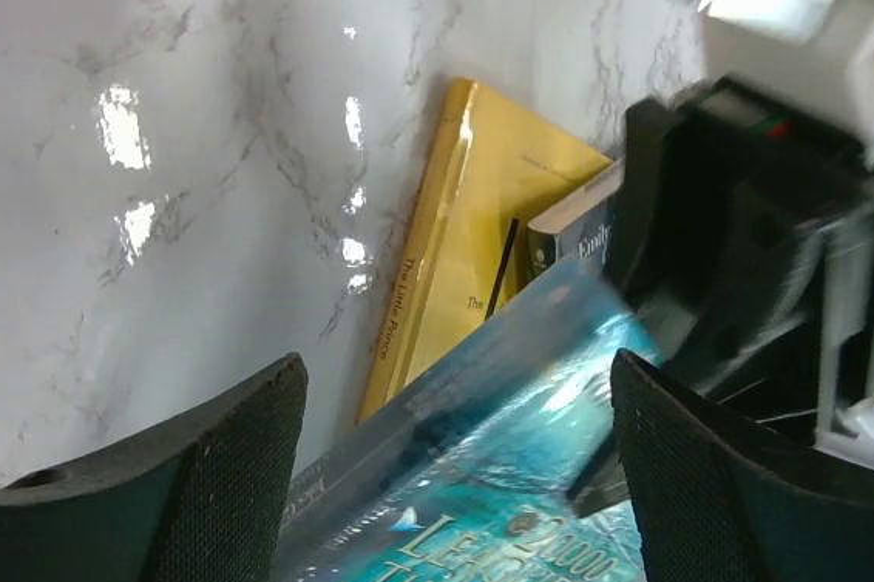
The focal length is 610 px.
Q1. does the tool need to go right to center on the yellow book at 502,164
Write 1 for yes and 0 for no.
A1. 1

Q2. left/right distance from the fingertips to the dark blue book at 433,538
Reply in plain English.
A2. 0.7 cm to the left to line up with the dark blue book at 433,538.

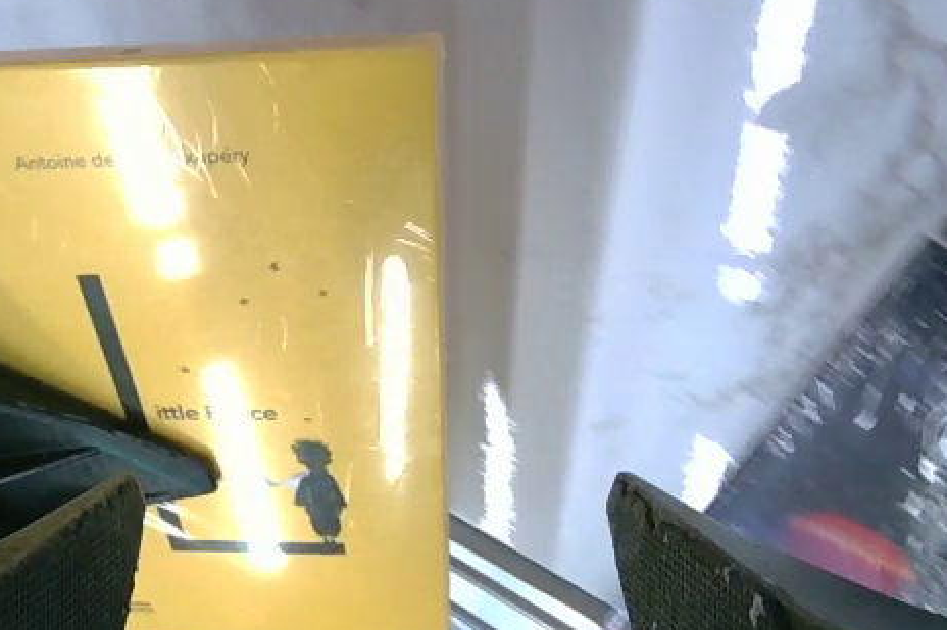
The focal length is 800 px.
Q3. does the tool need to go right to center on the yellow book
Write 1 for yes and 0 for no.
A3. 0

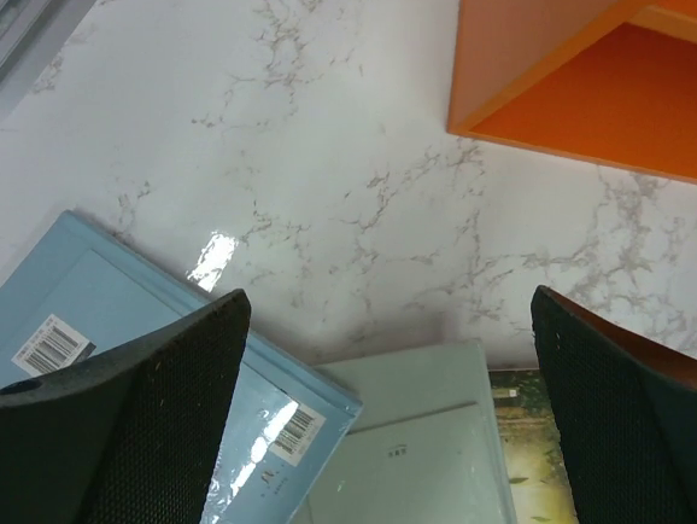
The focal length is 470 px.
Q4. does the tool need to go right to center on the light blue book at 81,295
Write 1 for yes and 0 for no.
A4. 0

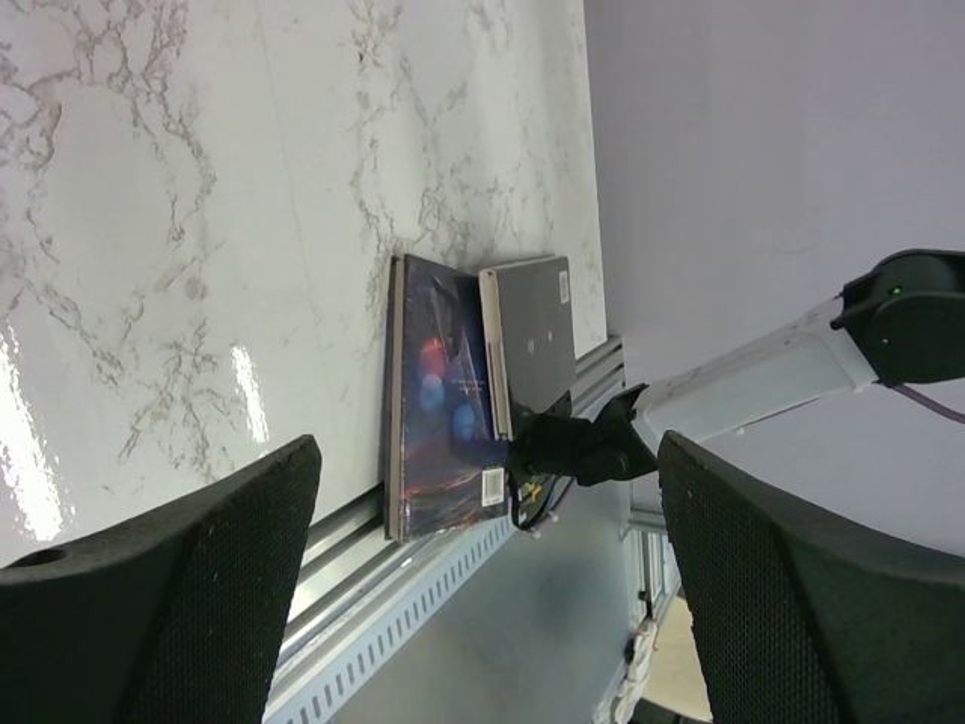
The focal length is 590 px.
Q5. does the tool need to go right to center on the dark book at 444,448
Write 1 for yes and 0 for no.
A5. 0

